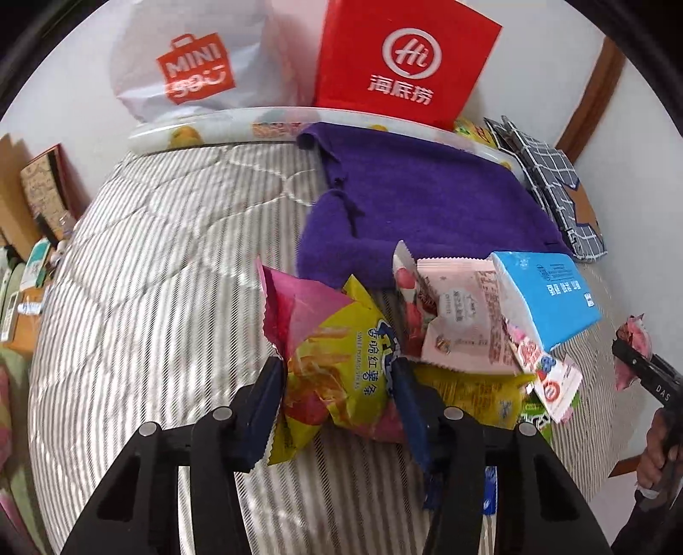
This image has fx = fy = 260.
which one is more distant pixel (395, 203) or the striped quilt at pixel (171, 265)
pixel (395, 203)
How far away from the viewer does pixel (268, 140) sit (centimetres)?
28
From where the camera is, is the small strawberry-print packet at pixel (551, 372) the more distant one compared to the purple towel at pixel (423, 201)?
No
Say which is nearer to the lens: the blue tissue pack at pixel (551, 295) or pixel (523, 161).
blue tissue pack at pixel (551, 295)
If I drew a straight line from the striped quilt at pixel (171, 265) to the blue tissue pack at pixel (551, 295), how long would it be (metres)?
0.30
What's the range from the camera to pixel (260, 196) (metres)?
0.23
